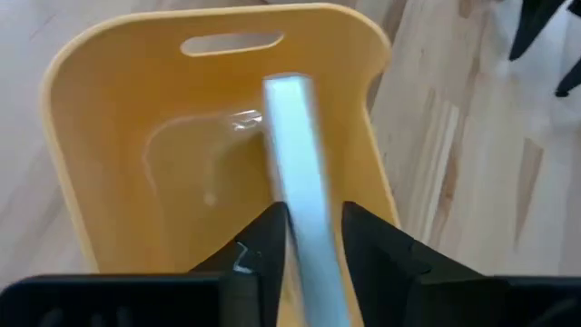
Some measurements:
Prompt: The spot at pixel (195, 237) and the yellow bin seen at (110, 136): which is further from the camera? Tell me briefly.
Response: The spot at pixel (195, 237), I'd say.

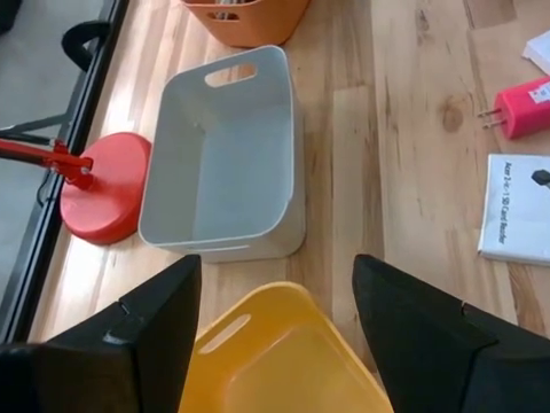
Prompt: The spot at pixel (180, 91) and the spot at pixel (264, 373): which is further from the camera? Tell me briefly.
Response: The spot at pixel (180, 91), I'd say.

